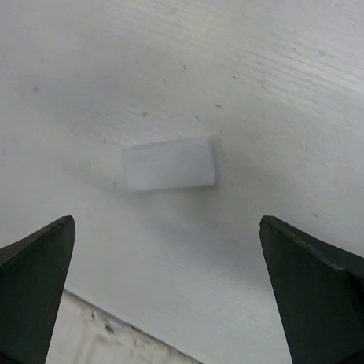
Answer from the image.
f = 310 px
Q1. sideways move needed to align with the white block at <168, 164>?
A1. Left by 0.2 cm

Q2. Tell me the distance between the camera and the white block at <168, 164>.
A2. Approximately 21.7 cm

